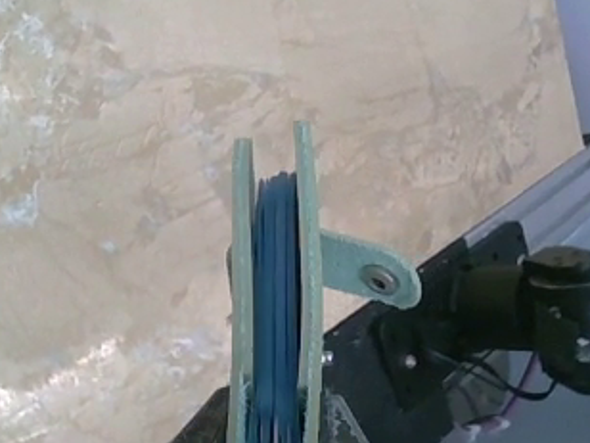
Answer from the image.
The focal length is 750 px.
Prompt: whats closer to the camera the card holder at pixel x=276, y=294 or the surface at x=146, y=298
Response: The card holder at pixel x=276, y=294

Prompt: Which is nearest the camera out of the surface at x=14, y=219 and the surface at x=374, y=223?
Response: The surface at x=14, y=219

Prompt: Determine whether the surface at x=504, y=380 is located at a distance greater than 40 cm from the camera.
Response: Yes

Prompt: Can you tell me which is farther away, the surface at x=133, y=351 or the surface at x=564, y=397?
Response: The surface at x=564, y=397

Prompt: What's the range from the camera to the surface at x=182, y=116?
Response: ~41.0 cm

